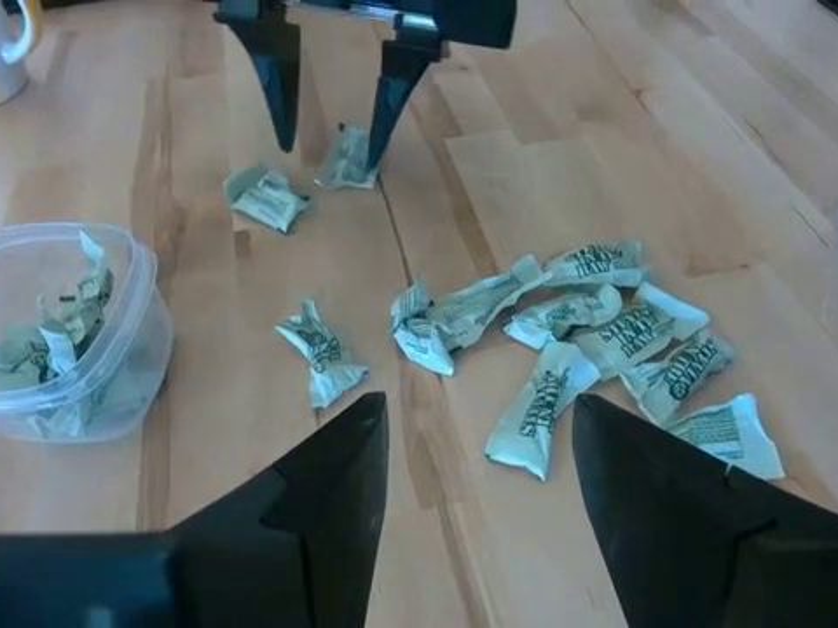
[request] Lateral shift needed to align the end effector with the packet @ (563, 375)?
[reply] right: 4.4 cm
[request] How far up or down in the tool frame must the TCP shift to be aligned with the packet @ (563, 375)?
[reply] down: 4.7 cm
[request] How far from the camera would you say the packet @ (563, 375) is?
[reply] approx. 23.6 cm
